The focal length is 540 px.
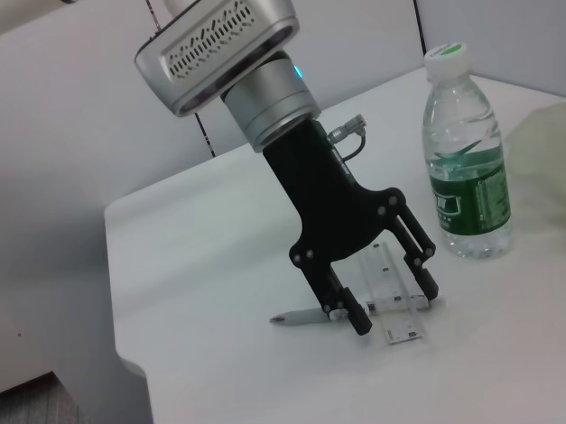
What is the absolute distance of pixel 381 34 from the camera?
91.2 cm

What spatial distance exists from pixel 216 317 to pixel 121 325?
0.110 m

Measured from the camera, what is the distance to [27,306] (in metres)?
0.849

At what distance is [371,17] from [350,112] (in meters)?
0.165

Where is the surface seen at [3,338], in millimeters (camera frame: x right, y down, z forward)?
(-812, 368, 1606)

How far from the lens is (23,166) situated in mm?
785

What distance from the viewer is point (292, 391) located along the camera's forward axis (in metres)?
0.410

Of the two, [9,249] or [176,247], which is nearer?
[176,247]

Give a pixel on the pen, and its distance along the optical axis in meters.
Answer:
(300, 315), 0.468 meters

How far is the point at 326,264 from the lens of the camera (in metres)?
0.386

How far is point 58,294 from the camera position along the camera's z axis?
0.863m

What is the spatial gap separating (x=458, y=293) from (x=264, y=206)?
0.302 metres

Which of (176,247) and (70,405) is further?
(70,405)

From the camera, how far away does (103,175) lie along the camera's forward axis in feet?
2.756

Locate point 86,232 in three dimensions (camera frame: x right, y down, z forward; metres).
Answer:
(-0.305, 0.032, 0.854)

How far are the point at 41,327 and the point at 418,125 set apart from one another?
2.126 feet

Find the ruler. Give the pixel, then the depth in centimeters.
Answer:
(396, 290), 46.8 centimeters

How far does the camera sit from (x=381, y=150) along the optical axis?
71.8cm

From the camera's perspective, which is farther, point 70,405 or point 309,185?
point 70,405
